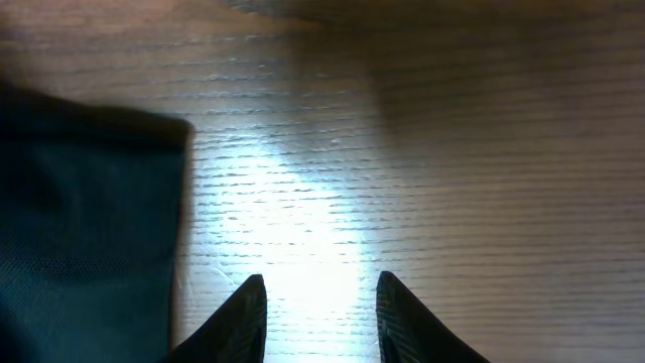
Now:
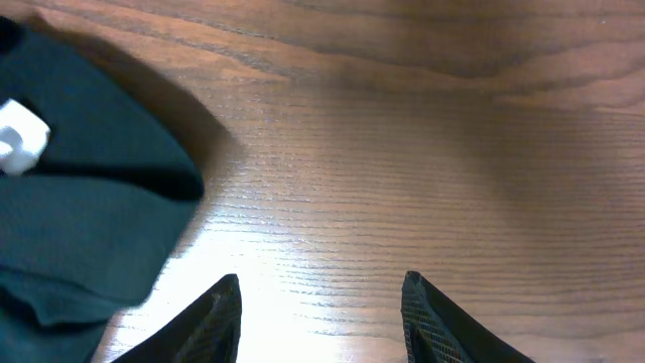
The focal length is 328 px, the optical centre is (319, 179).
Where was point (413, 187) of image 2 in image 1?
[550, 192]
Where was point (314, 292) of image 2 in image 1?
hidden
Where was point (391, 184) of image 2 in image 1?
[511, 191]
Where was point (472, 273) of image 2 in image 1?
[626, 302]
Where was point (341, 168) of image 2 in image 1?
[424, 176]
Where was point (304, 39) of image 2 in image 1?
out of view
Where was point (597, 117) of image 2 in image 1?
out of view
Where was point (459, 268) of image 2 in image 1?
[605, 297]
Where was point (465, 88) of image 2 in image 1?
out of view
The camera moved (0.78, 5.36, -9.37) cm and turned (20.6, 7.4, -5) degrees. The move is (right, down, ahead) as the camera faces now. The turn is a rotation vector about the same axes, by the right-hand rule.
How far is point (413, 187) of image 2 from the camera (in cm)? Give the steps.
Match in image 1: (550, 192)
Lens distortion: small
With the camera's turn undone = (550, 192) rotated by (-20.6, -7.4, 5) degrees = (502, 330)
Disparity in y = 330 - 187 = 143 px
Pixels from centre = 330 - 179 = 151 px
Depth = (focal length × move down - pixels from centre × move ahead) / disparity = (328 × 5.36 - 151 × (-9.37)) / 143 = (1758.08 - (-1414.87)) / 143 = 3172.95 / 143 = 22.2 cm
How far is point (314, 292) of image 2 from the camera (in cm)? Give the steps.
Match in image 1: hidden, so can't triangulate
Depth ≈ 21.8 cm
